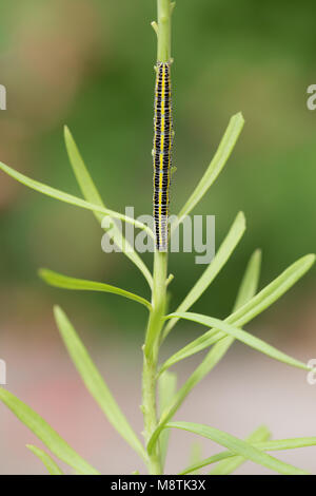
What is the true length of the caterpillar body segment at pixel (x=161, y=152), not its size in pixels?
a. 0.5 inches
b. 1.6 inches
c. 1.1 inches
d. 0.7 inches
b.
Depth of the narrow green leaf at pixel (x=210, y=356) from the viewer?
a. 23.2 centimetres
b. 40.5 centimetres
a.
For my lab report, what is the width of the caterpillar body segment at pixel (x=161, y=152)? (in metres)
0.004 metres
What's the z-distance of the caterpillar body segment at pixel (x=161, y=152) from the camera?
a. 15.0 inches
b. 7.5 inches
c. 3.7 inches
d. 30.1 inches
b.
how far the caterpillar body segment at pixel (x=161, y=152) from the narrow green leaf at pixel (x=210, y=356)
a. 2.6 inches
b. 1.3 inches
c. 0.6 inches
a.
